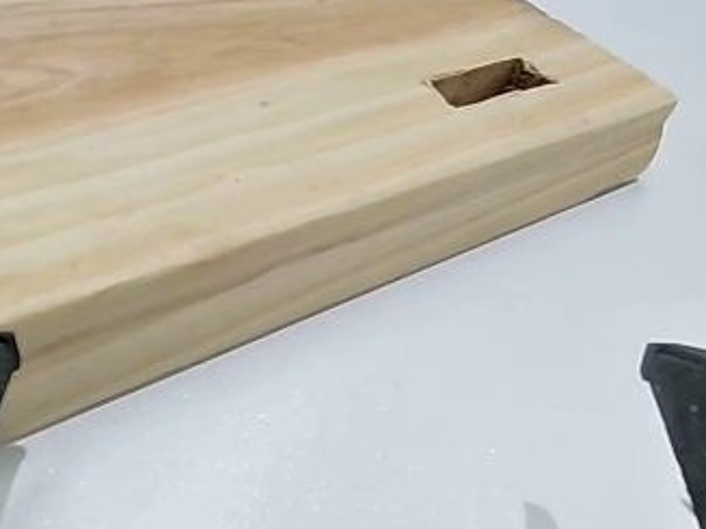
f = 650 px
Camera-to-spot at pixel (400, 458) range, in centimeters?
approximately 11.6 cm
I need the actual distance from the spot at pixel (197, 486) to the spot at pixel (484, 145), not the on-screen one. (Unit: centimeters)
approximately 9.4 cm
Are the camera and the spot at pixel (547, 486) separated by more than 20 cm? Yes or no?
no
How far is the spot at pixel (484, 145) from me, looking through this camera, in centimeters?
approximately 14.8 cm
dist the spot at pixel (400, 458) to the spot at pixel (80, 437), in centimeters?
approximately 5.5 cm
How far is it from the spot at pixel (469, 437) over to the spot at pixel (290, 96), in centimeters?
approximately 8.3 cm
